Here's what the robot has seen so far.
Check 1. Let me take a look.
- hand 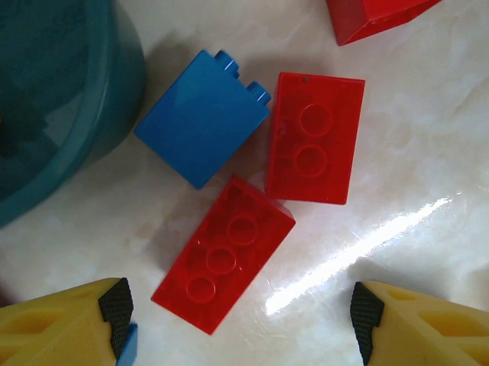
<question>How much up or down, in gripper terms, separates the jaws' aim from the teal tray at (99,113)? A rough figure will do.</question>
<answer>Up 2 inches</answer>
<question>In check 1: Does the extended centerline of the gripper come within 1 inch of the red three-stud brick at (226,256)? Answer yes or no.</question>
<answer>Yes</answer>
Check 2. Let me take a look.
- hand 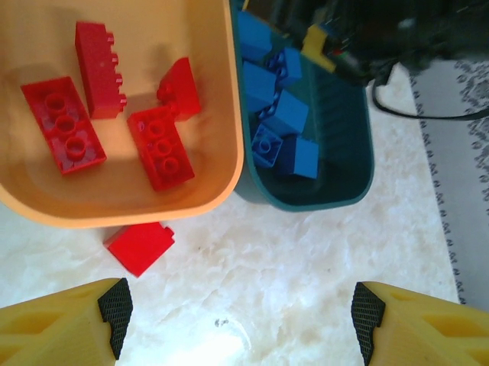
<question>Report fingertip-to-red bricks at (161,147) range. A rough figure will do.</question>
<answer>7 inches</answer>
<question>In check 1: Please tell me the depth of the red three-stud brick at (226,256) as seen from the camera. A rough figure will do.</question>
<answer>5 inches</answer>
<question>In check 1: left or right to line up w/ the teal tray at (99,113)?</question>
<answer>Left</answer>
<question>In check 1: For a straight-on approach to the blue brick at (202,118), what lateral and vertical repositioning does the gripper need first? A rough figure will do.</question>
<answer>Left 1 inch, up 2 inches</answer>
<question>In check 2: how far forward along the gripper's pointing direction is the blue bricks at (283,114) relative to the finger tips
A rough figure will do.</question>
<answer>9 inches</answer>
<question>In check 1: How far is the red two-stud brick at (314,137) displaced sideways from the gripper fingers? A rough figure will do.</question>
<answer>Right 1 inch</answer>
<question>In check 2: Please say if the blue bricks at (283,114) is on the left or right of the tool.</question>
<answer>Right</answer>
